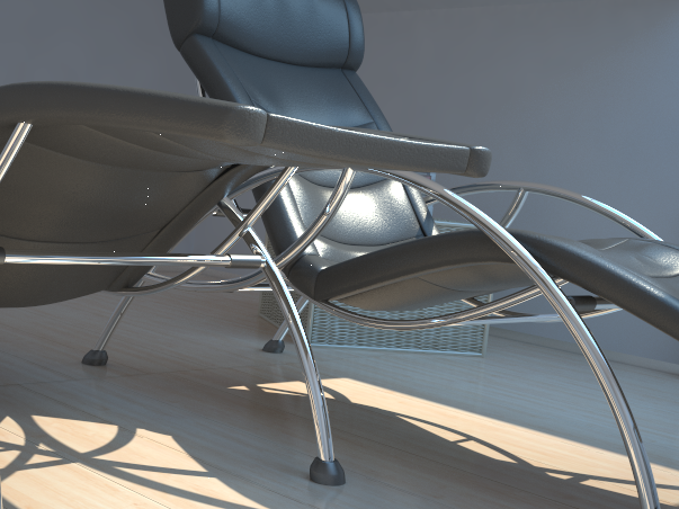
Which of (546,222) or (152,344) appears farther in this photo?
(546,222)

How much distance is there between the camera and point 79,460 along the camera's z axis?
1.98 m

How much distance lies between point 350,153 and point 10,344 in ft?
6.54

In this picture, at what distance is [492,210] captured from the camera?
4.64 meters

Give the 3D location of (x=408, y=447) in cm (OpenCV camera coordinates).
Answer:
(16, 46, 240)

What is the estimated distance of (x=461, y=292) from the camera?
2.50 metres

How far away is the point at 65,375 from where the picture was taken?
273 cm

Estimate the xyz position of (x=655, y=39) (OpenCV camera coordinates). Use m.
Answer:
(1.28, -0.87, 4.16)

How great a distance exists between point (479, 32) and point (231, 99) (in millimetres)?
2353

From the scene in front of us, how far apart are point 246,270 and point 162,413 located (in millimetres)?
3268

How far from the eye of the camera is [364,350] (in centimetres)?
377

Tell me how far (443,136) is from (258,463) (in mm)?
2970

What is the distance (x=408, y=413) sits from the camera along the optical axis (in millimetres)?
2770

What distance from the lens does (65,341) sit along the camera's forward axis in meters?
3.24

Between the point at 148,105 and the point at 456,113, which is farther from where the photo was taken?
the point at 456,113

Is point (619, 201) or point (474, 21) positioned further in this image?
point (474, 21)

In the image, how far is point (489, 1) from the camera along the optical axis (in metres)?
4.64

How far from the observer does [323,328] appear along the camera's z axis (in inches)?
147

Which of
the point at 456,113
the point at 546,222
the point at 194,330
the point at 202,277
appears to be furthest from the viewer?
the point at 202,277

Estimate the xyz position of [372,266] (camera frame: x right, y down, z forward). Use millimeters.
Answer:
(74, 27, 2296)

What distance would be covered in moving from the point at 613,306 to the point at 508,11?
279 cm

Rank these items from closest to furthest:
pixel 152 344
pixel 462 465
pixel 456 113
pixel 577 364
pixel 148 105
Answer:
pixel 148 105 → pixel 462 465 → pixel 152 344 → pixel 577 364 → pixel 456 113

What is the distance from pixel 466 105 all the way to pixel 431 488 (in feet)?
9.63
